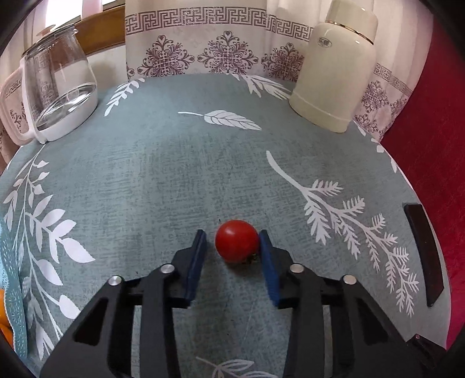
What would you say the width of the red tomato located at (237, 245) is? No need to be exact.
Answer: ~1 inch
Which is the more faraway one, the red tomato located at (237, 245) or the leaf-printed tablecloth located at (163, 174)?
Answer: the leaf-printed tablecloth
